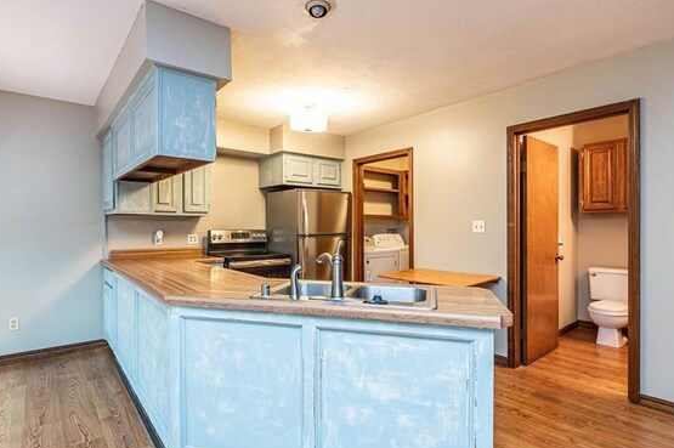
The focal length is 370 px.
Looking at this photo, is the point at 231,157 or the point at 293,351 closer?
the point at 293,351

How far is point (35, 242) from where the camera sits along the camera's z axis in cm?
317

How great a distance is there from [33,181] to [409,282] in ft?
11.4

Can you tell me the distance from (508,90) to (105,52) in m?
3.15

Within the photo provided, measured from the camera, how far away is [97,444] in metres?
1.96

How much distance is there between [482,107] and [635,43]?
44.6 inches

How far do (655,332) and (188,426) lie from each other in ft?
9.49

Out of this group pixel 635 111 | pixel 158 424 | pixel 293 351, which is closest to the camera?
pixel 293 351

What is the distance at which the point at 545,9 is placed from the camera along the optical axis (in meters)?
2.03

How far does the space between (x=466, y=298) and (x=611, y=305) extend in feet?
10.1

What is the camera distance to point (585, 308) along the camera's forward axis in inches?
175

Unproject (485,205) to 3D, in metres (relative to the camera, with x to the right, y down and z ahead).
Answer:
(1.34, -0.17, 3.39)

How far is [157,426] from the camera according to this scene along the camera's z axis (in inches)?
76.3

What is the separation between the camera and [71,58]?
2.47 m

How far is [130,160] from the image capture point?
254 cm

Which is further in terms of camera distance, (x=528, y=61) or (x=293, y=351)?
(x=528, y=61)

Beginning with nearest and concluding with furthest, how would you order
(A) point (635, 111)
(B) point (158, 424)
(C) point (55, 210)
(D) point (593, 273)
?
(B) point (158, 424) → (A) point (635, 111) → (C) point (55, 210) → (D) point (593, 273)

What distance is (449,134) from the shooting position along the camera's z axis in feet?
12.0

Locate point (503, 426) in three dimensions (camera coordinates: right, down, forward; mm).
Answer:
(983, 1203, 2239)

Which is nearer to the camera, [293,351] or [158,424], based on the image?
[293,351]

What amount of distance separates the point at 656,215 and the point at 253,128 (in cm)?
372

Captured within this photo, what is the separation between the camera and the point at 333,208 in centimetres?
446

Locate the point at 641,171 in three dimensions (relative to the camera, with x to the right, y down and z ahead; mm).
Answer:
(2038, -352, 2542)
